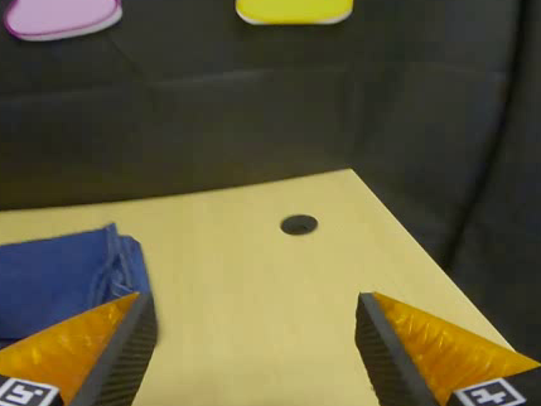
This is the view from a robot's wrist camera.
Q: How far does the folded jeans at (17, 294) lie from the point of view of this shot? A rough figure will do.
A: Estimated at 43 centimeters.
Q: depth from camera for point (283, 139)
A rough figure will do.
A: About 63 centimeters from the camera.
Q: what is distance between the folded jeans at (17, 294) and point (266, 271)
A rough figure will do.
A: 32 centimeters or so.
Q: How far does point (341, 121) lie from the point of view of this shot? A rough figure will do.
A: 63 centimeters, roughly.
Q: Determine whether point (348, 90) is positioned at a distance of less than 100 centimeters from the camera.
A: Yes.
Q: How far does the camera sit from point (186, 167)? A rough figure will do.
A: It's 62 centimeters away.
